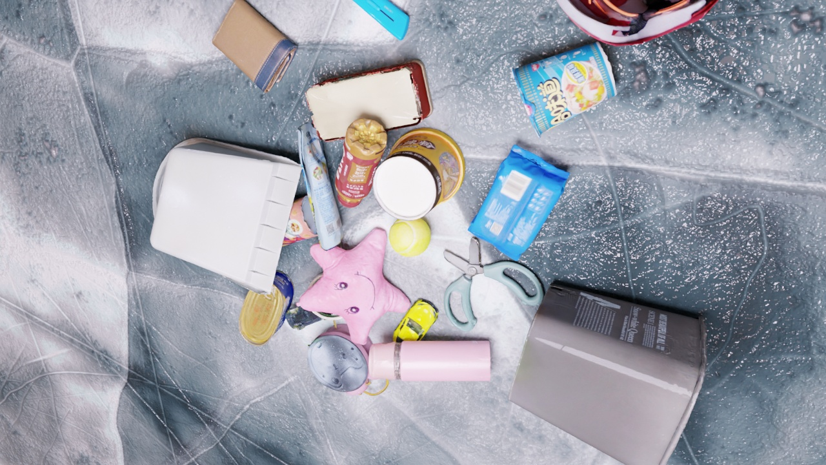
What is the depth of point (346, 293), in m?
0.942
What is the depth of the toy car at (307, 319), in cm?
106.3
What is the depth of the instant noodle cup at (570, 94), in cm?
75.4
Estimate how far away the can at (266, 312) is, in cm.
108.2
